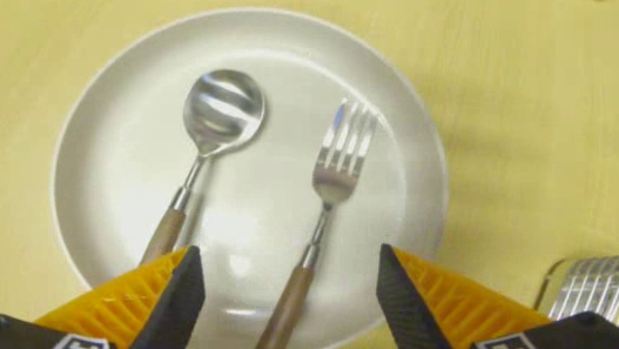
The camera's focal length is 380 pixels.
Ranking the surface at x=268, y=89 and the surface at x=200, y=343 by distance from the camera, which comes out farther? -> the surface at x=268, y=89
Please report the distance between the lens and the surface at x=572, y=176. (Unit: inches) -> 9.2 in
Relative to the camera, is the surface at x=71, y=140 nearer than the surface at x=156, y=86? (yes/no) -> yes
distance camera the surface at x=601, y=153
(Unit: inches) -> 9.5 in
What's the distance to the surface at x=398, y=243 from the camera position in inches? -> 7.9 in
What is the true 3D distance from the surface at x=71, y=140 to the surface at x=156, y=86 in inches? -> 2.5 in
